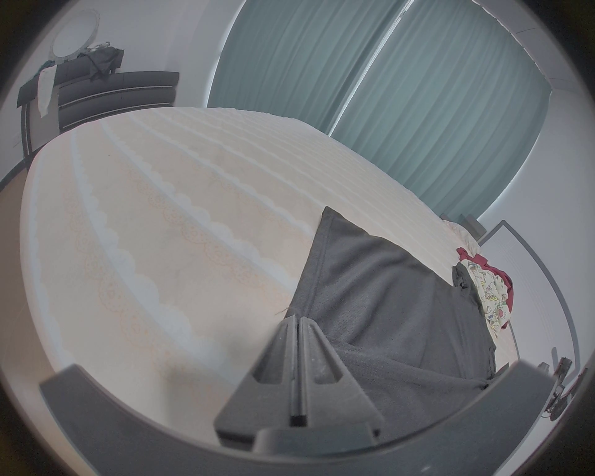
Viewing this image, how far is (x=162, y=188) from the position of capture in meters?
0.14

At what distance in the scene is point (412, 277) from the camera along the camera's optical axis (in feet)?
0.67

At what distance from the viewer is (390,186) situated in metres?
0.74

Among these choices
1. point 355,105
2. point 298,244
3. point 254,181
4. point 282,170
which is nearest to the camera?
point 298,244

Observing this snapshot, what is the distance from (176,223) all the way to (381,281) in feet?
0.70

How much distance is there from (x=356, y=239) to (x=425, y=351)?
15.3 cm

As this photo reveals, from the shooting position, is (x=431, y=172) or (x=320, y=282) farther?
(x=431, y=172)

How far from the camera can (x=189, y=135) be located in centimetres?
24.4

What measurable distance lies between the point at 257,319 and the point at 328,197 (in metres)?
0.24

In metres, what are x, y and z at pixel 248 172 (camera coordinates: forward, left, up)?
(0.227, 0.074, 0.099)

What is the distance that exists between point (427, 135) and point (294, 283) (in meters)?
1.71

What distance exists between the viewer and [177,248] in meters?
0.11

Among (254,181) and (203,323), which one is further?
(254,181)

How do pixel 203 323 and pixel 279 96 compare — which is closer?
pixel 203 323

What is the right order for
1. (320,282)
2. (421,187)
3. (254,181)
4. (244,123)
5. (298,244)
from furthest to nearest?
(421,187) → (244,123) → (254,181) → (298,244) → (320,282)

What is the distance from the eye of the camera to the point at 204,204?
14.9 cm

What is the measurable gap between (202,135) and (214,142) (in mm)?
40

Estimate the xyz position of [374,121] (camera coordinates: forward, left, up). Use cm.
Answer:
(112.9, -67.6, 101.5)

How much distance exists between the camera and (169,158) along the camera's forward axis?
0.17m

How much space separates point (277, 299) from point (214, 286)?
0.05 metres

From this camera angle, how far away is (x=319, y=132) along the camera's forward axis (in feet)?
3.46

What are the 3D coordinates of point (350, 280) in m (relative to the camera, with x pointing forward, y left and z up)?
(0.148, -0.052, -0.042)

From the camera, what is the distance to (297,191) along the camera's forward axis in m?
0.25
